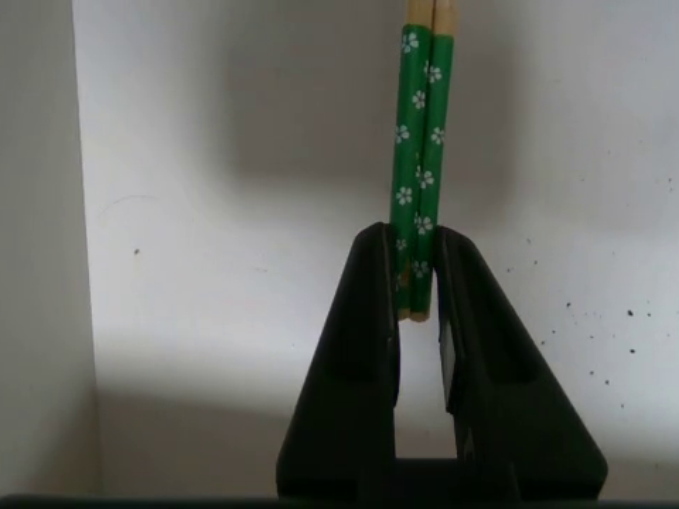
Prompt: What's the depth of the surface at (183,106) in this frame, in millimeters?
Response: About 152 mm.

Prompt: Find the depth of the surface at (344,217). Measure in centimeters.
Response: About 16 cm.

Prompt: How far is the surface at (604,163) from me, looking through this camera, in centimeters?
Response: About 15 cm.

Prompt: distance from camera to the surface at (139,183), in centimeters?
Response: About 16 cm.

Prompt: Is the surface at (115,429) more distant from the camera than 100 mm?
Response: Yes.

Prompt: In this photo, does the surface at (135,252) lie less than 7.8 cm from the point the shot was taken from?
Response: No.

